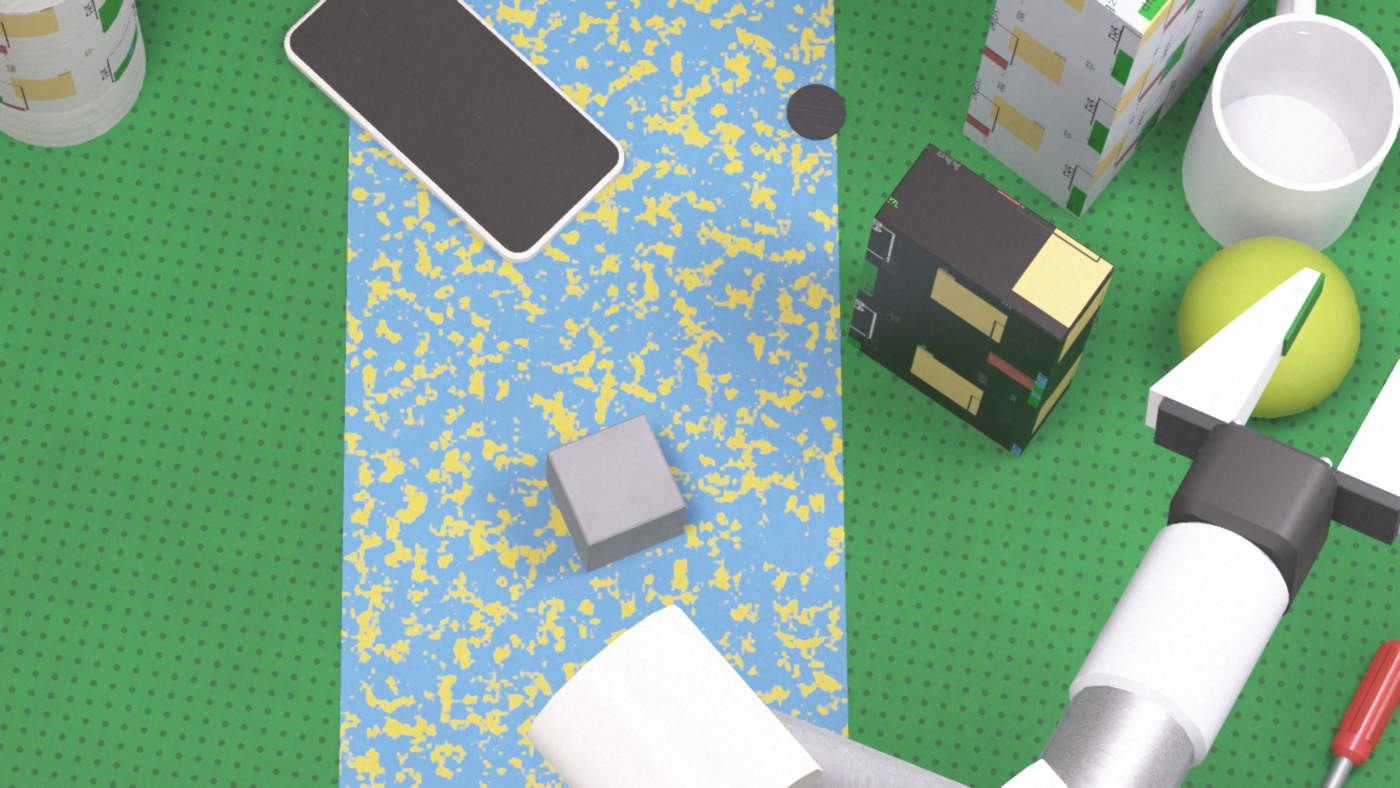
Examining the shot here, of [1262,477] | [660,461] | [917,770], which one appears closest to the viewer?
[917,770]

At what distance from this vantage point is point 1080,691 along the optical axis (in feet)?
4.925

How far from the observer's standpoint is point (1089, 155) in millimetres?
1825

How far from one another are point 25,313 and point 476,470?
0.202 metres

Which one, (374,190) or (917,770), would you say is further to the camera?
(374,190)

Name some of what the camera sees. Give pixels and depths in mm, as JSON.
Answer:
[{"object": "cube", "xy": [615, 492], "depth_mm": 1802}, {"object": "box", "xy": [976, 299], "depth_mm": 1728}]

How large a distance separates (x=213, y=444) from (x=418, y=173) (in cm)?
14.5

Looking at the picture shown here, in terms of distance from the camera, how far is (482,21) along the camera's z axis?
6.233 feet

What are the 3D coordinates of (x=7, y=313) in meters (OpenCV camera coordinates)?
(-0.291, -0.034, 1.862)

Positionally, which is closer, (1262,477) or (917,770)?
(917,770)

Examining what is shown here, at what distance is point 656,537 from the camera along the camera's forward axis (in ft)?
5.999

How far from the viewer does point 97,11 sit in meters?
1.777

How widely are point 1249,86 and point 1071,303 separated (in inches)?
8.80

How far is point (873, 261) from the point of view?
5.791ft

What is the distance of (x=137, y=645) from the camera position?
1821mm

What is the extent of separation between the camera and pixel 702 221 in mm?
1885

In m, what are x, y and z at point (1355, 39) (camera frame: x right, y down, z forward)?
(0.271, -0.146, 1.828)

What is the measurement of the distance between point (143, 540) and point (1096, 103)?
1.417ft
